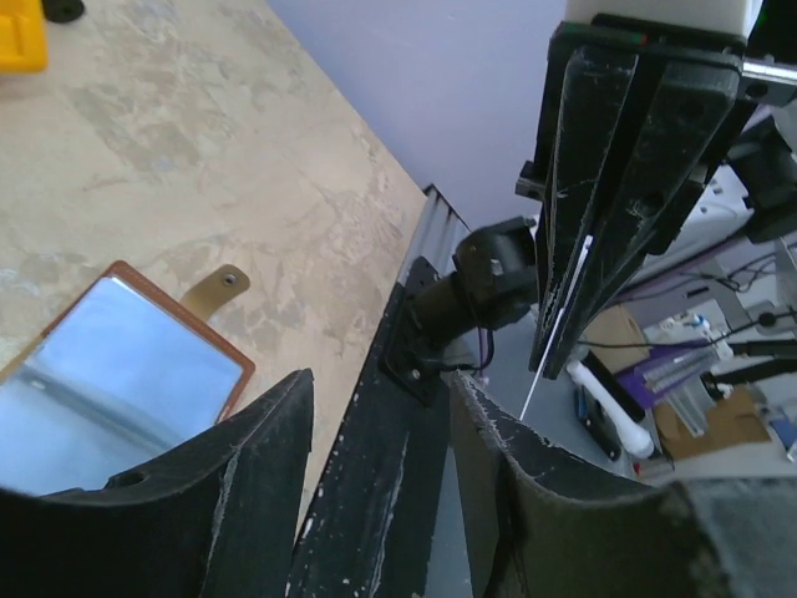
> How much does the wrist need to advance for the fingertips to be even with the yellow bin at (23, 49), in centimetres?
It's 20.8 centimetres.
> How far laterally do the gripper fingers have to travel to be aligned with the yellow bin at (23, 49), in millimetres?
About 206 millimetres left.
